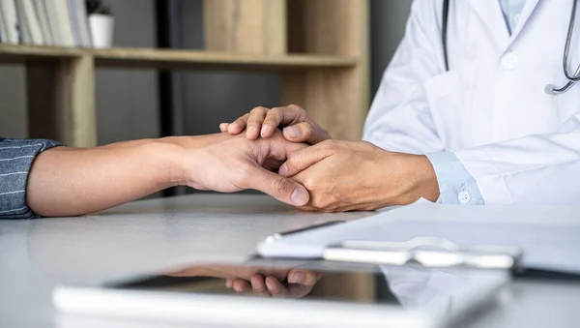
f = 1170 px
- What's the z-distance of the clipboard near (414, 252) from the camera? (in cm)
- 102.0 centimeters.
